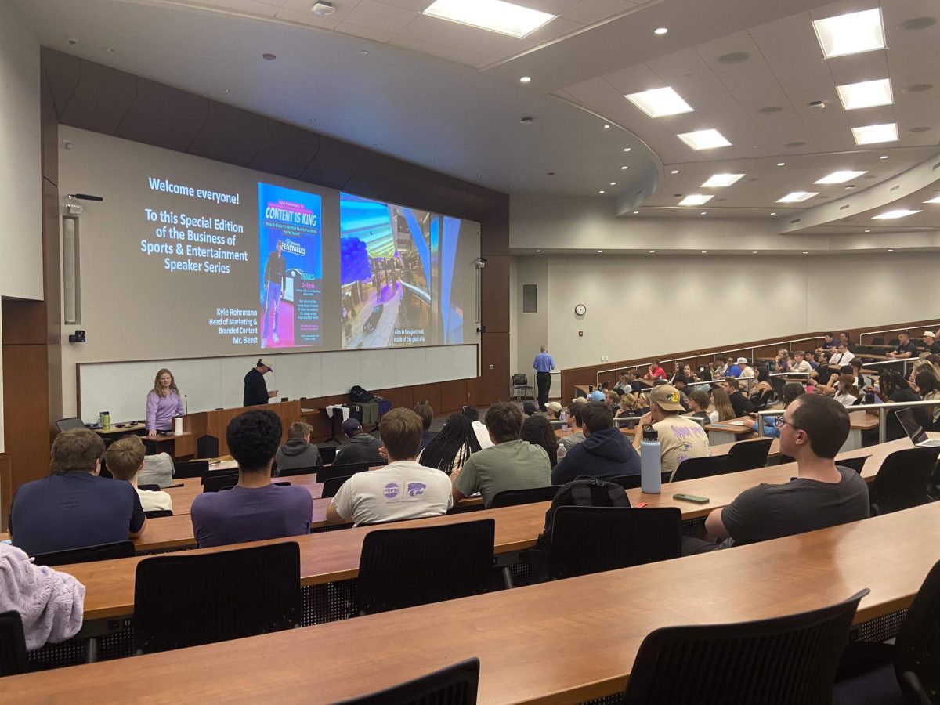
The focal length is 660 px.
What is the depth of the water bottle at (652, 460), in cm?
318.2
